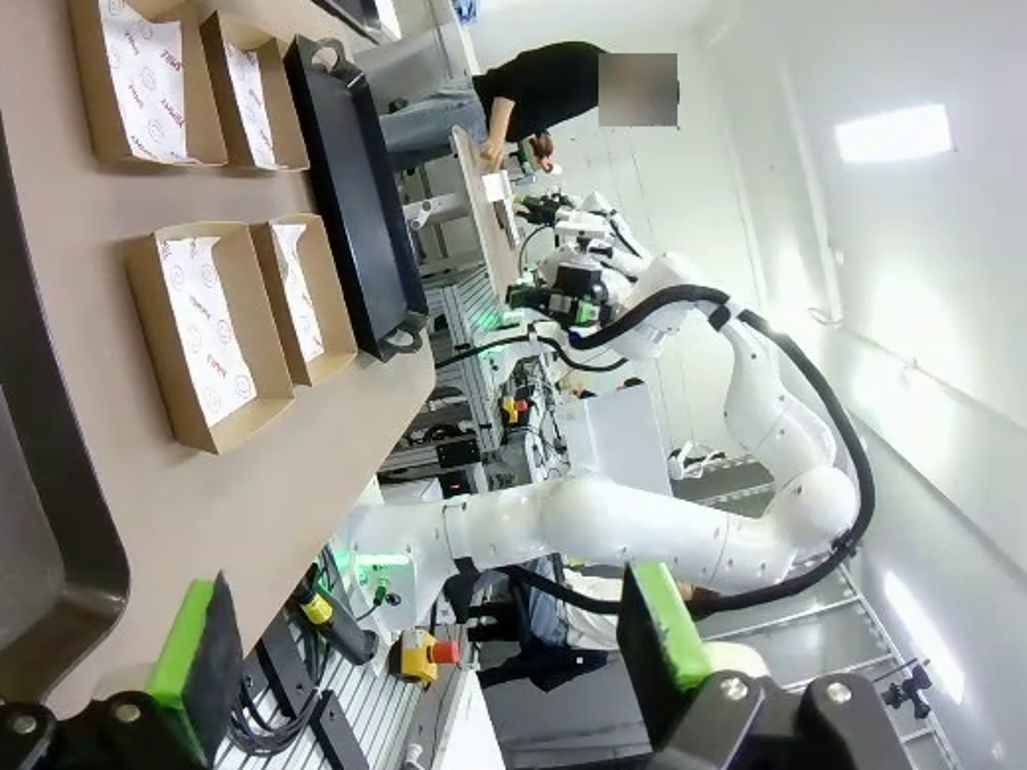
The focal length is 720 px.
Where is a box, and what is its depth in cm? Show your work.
Location: (236, 261)
Edges: (181, 225), (241, 440)
Size in the image = sqrt((241 - 181)**2 + (440 - 225)**2) = 223 px
True size ~ 15.6 cm
Depth = focal length * true size / size in the image = 720 * 15.6 / 223 = 50.4 cm
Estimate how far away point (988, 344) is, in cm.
220.5
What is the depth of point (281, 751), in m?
0.691
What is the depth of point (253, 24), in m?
0.636
